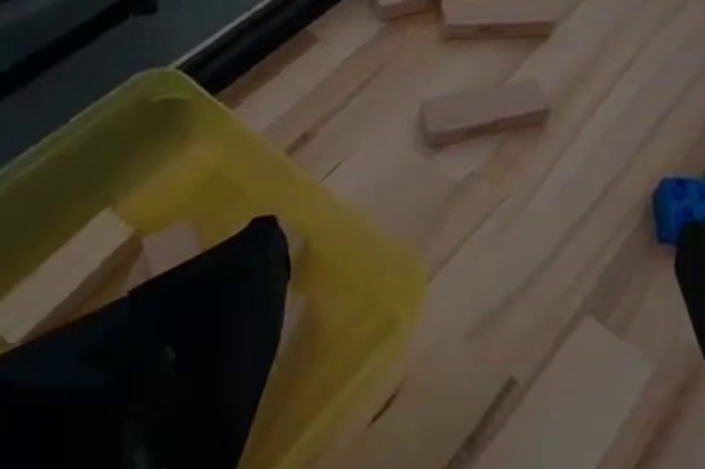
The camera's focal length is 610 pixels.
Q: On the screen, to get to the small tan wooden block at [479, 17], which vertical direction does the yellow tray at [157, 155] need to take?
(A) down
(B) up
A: B
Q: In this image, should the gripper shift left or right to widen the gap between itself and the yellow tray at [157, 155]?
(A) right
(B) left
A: A
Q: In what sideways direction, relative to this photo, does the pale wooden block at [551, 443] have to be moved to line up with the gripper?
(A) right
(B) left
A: B
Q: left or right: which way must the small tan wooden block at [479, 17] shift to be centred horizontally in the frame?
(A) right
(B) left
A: B
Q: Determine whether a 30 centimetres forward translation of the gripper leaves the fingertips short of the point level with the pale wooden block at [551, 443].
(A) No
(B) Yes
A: A
